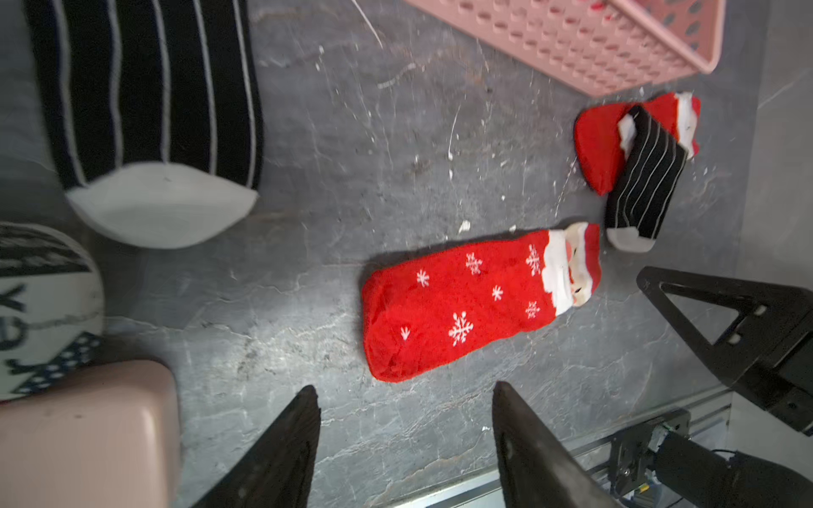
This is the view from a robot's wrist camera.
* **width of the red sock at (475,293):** 0.080 m
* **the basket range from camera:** 0.202 m
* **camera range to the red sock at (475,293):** 0.215 m
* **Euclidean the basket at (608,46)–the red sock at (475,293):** 0.190 m
